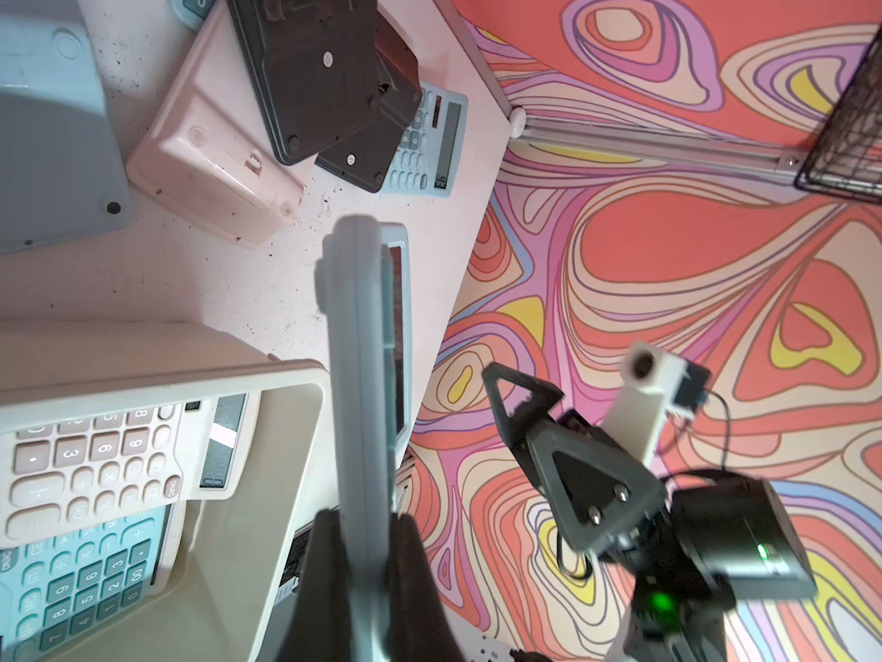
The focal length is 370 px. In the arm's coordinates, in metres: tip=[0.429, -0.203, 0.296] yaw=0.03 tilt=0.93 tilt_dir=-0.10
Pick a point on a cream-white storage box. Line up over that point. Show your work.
Cream-white storage box: at (91, 389)
Spot straight below the gripper: (45, 260)
Gap right in the image ≈ -0.025 m (measured parallel to the ground, though from here the point appears right of the landing spot)
Gap up in the image ≈ -0.009 m
Image right, in the arm's axes = (cos(yaw), sin(yaw)) = (cos(0.03), sin(0.03)) = (1.000, 0.030)
Image up, in the arm's axes = (-sin(yaw), cos(yaw)) = (-0.030, 1.000)
Move = gap right * image right + gap up * image up = -0.025 * (1.000, 0.030) + (-0.009) * (-0.030, 1.000) = (-0.025, -0.010) m
New position = tip + move = (0.429, -0.203) + (-0.025, -0.010) = (0.404, -0.213) m
Distance to move = sqrt((-0.025)^2 + (-0.010)^2) = 0.027 m
Lined up before the move (within 0.02 m)? 0.027 >= 0.02, so no
